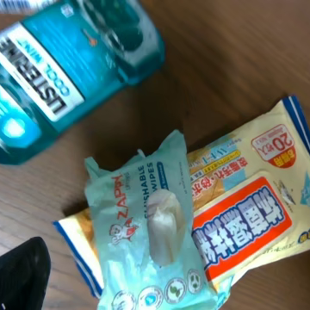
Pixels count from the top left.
end effector to the orange packet at <269, 215> axial ... 0.098 m
left or right the orange packet at <269, 215> ... right
